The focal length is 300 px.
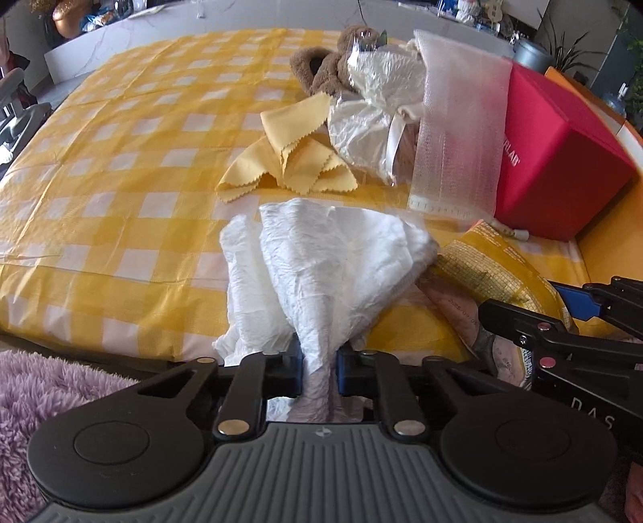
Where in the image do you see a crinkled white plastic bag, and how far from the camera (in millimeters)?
[374, 109], 200 millimeters

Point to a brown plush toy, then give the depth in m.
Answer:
(326, 64), 0.233 m

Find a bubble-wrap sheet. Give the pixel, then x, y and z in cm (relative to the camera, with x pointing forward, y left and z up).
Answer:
[458, 133], at (18.9, -10.0, 10.0)

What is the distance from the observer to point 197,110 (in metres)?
0.27

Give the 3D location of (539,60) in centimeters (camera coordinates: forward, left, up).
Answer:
(99.4, -117.3, 112.8)

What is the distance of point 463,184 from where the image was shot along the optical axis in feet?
0.67

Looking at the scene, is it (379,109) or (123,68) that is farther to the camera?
(123,68)

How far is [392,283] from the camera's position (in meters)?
0.12

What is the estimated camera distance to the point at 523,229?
0.22 meters

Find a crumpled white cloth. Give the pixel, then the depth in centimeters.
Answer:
[322,262], 12.8 centimeters

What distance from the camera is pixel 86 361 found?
0.489ft

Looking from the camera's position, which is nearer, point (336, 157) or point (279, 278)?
point (279, 278)

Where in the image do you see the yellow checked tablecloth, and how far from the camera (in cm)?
(121,161), 22.4 cm

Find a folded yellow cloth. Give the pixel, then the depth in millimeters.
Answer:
(289,161), 221 millimeters

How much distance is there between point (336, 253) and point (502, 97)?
19.9cm

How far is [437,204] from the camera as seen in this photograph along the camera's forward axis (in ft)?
0.68

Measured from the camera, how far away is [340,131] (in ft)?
0.69

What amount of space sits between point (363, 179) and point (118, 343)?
8.43 inches

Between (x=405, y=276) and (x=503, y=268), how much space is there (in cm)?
6.4

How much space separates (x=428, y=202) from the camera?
0.21 metres

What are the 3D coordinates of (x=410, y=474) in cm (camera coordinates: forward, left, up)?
(4.7, -1.7, -4.0)

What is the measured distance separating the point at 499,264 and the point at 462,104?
5.00 inches

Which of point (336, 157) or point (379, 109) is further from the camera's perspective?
point (336, 157)
